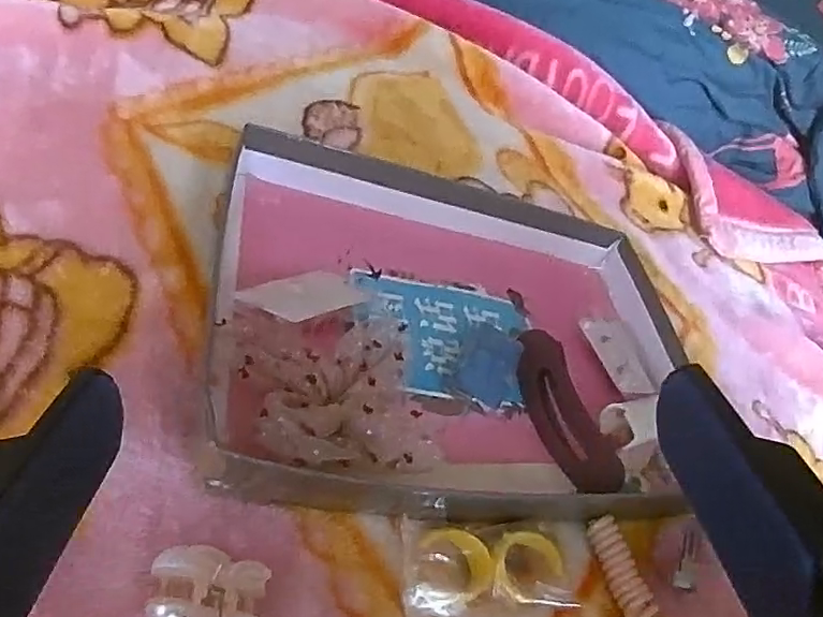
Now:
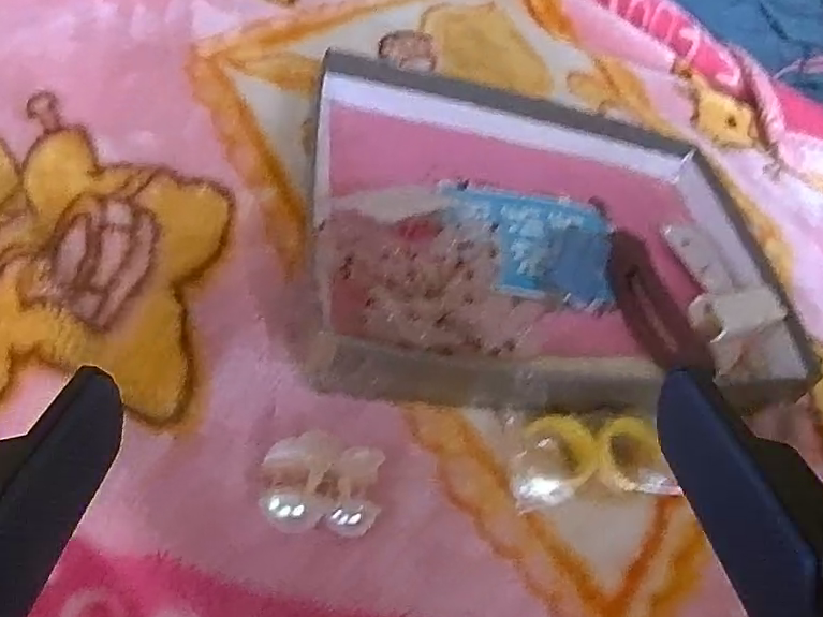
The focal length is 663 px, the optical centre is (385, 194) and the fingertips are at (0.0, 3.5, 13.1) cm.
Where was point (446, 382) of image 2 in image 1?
[341, 494]
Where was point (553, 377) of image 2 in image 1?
[450, 493]
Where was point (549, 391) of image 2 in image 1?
[446, 505]
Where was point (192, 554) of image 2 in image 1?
out of view
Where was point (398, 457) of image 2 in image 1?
[288, 568]
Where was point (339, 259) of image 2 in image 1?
[239, 358]
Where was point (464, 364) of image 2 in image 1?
[358, 479]
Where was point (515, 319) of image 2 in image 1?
[416, 429]
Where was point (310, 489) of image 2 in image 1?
[196, 600]
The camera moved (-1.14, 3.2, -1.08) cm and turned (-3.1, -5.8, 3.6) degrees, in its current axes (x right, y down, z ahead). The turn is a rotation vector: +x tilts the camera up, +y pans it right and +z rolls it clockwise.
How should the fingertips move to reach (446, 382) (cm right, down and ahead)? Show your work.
In image 1: (341, 494)
Lens distortion: too large to triangulate
Depth: about 27.2 cm
Right of the camera: about 2.6 cm
Down from the camera: about 8.0 cm
From the fingertips = (right, down, depth) - fingertips = (2.6, 8.0, 27.2) - (0.0, 3.5, 13.1) = (2.6, 4.5, 14.1) cm
If I closed now, would that point be between the fingertips? no
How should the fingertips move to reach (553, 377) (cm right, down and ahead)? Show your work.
In image 1: (450, 493)
Lens distortion: too large to triangulate
Depth: about 27.6 cm
Right of the camera: about 7.3 cm
Down from the camera: about 8.0 cm
From the fingertips = (right, down, depth) - fingertips = (7.3, 8.0, 27.6) - (0.0, 3.5, 13.1) = (7.3, 4.5, 14.5) cm
If I closed now, would that point be between the fingertips? no
